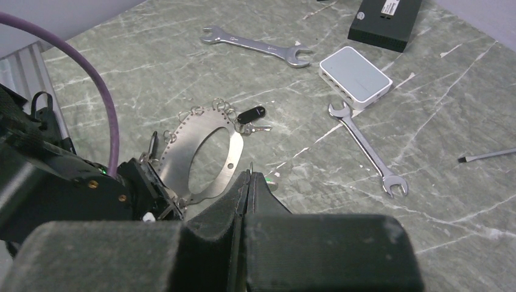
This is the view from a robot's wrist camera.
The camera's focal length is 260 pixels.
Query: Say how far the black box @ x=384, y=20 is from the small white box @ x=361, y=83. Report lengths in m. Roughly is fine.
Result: Approximately 0.14 m
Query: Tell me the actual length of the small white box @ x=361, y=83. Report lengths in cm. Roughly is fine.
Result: Approximately 11 cm
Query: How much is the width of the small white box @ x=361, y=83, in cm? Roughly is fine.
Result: Approximately 7 cm
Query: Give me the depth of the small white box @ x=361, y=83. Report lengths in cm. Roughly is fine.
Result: Approximately 42 cm
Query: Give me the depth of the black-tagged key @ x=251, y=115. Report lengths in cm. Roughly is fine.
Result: Approximately 43 cm
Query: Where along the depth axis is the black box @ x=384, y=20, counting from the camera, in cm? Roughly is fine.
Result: Approximately 46 cm
